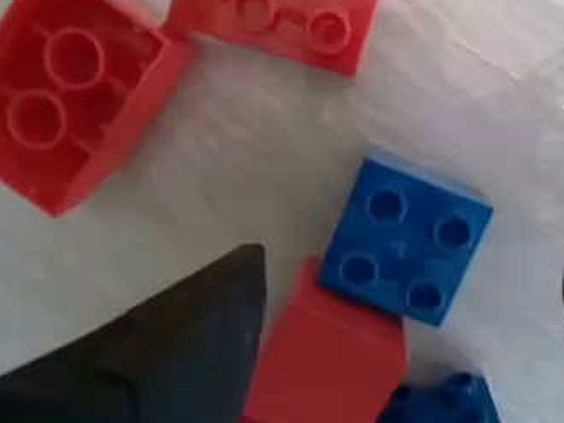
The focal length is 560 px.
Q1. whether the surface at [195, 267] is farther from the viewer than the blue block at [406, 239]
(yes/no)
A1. yes

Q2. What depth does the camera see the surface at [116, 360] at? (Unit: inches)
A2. I'd estimate 2.6 in.

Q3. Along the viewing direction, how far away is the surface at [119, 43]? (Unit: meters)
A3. Roughly 0.123 m.

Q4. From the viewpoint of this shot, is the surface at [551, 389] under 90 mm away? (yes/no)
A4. no

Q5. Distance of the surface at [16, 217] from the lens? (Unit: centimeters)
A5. Around 16.5 cm.

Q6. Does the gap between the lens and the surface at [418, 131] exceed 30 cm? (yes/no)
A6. no

